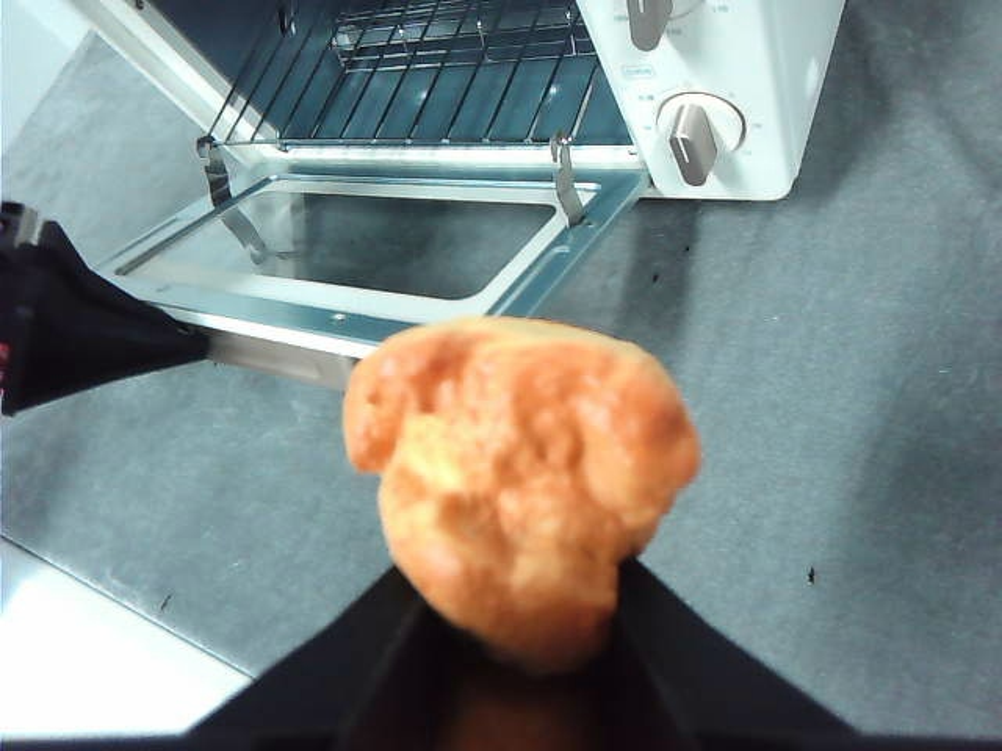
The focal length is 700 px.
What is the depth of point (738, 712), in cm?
6.8
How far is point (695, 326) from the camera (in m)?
0.35
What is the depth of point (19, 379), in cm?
29.4
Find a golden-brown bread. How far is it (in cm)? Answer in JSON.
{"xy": [534, 445], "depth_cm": 8.5}
